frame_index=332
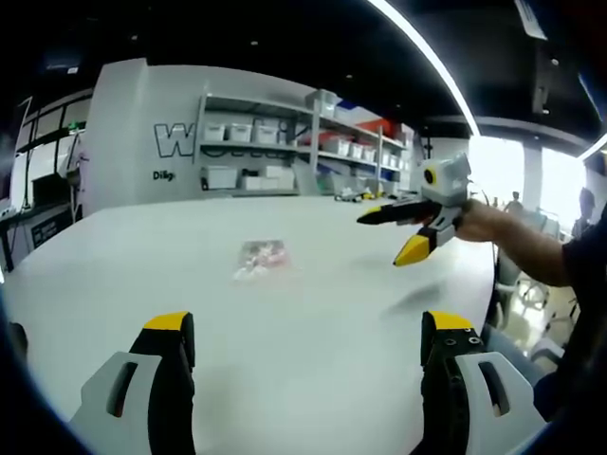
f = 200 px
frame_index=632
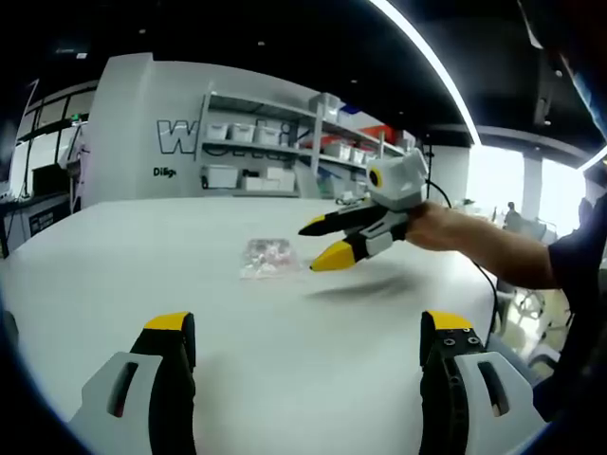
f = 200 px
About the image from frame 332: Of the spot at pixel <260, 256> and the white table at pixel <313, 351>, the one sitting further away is the spot at pixel <260, 256>.
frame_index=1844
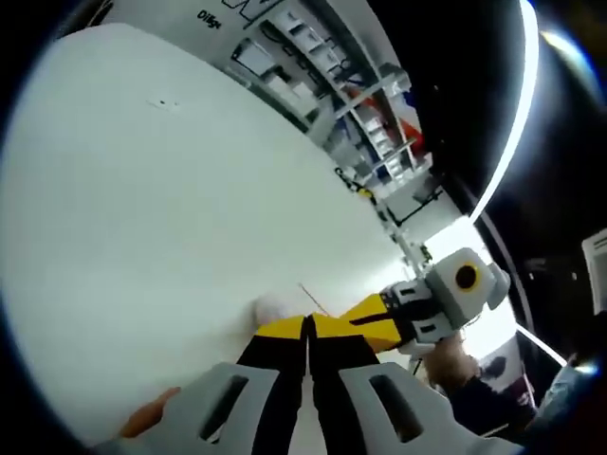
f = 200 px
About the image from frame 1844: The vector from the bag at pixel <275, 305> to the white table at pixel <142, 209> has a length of 0.18 m.
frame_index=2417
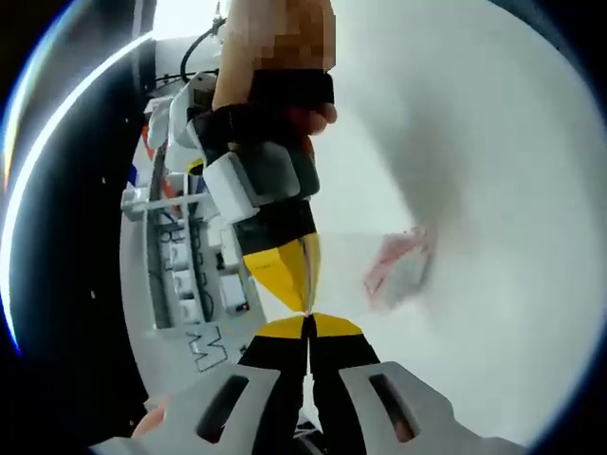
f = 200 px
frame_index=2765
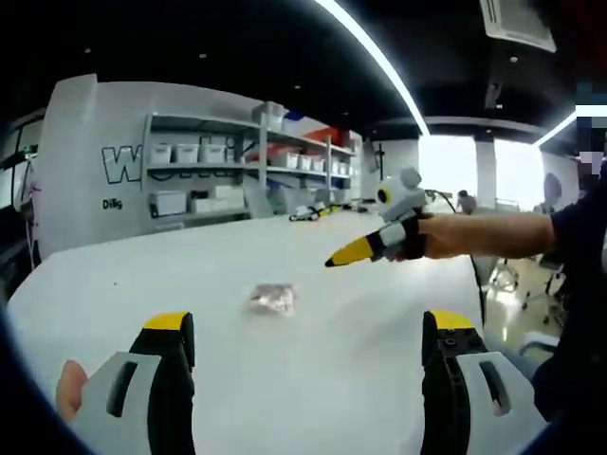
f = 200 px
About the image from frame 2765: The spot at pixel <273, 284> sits 0.39 m from the camera.
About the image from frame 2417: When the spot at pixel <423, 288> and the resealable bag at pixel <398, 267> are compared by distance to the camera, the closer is the spot at pixel <423, 288>.
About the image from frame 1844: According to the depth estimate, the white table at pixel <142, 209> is 0.15 m from the camera.
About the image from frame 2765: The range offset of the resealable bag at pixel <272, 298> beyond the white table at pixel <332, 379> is 0.16 m.
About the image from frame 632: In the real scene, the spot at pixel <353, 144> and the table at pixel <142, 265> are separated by 3.92 m, point to point.
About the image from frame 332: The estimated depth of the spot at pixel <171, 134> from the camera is 1.95 m.
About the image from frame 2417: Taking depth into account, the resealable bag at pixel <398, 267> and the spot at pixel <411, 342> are 0.09 m apart.
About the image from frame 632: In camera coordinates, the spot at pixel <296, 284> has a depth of 0.26 m.
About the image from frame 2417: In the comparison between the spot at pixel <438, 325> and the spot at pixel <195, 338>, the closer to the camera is the spot at pixel <438, 325>.
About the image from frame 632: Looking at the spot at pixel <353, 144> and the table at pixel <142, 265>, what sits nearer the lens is the table at pixel <142, 265>.
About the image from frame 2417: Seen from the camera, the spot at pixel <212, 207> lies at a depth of 1.64 m.
